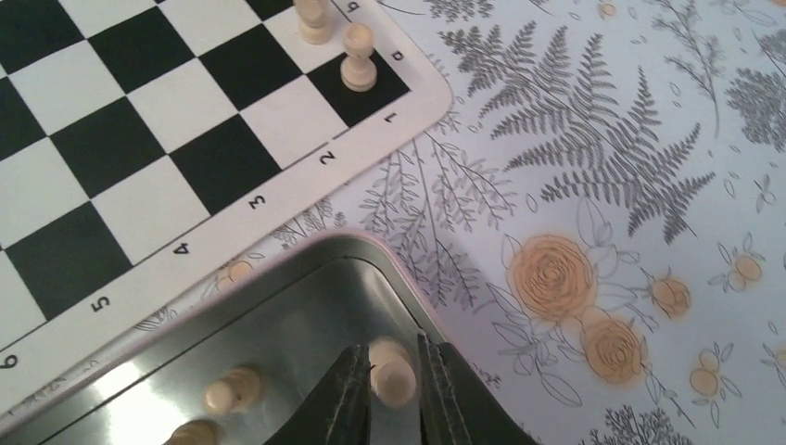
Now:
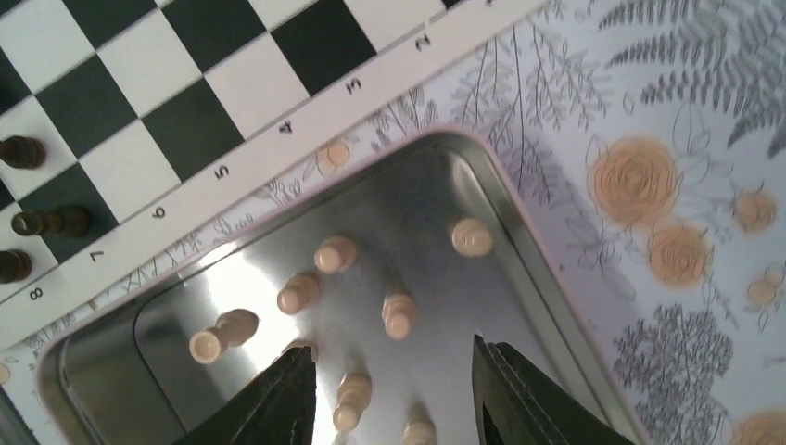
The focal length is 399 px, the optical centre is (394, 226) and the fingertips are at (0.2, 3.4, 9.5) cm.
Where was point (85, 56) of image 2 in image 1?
out of view
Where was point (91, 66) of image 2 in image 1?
out of view
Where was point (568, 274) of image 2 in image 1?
[506, 385]
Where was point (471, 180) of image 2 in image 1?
[387, 290]
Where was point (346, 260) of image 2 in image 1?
[243, 398]
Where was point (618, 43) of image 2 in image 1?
[511, 150]
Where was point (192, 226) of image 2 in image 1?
[52, 375]
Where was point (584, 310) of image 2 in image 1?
[530, 427]
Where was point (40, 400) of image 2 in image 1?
out of view
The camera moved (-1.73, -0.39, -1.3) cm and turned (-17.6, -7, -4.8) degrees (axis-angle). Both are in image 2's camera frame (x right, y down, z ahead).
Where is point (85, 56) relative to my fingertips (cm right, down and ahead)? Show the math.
Match in image 1: out of view, so can't triangulate
Estimated depth ≈ 18.7 cm
Right of the camera ≈ -14.7 cm
Down from the camera ≈ -8.1 cm
Offset = (right, down, depth) - fingertips = (-14.7, -8.1, 18.7) - (0.2, 3.4, 9.5) = (-14.9, -11.5, 9.2) cm
Would the fingertips close on that exact spot? no
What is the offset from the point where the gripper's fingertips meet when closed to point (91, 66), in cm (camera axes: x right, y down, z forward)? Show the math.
Match in image 1: out of view, so can't triangulate
Estimated depth ≈ 18.7 cm
Right of the camera ≈ -14.4 cm
Down from the camera ≈ -7.6 cm
Offset = (right, down, depth) - fingertips = (-14.4, -7.6, 18.7) - (0.2, 3.4, 9.5) = (-14.6, -11.0, 9.2) cm
Would the fingertips close on that exact spot? no
